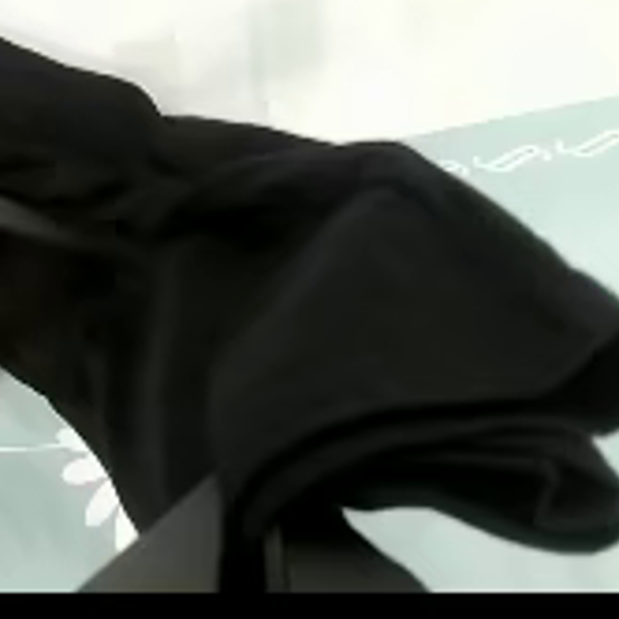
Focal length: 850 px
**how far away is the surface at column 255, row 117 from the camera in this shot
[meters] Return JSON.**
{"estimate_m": 0.430}

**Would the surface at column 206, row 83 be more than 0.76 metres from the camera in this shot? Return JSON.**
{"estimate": false}

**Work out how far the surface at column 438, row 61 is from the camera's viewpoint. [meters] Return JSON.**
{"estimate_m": 0.398}

